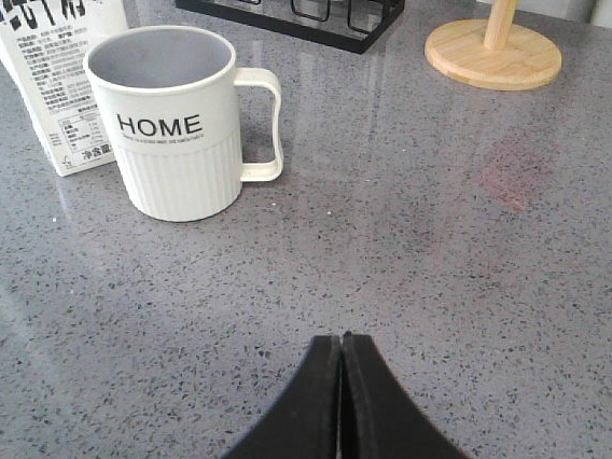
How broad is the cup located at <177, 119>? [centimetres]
~10.4 centimetres.
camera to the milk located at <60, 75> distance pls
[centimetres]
~32.5 centimetres.
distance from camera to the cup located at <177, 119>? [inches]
~11.5 inches.
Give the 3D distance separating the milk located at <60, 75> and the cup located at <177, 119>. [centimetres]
~9.3 centimetres.
